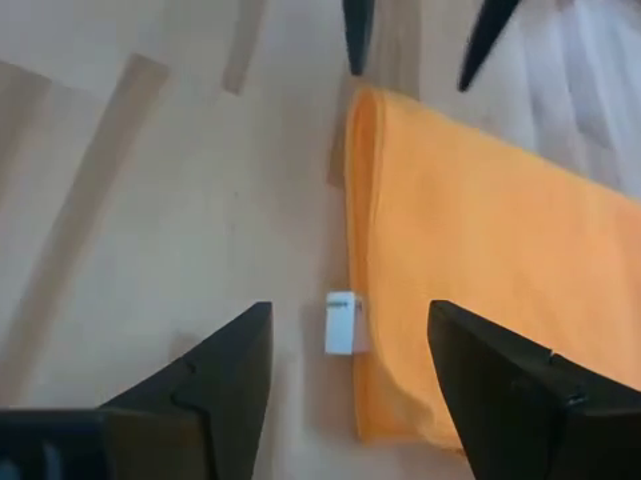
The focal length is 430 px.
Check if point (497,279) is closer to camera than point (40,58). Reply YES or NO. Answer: NO
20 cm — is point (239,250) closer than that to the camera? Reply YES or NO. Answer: YES
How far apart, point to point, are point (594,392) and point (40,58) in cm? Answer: 18.4
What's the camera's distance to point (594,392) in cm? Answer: 6.3
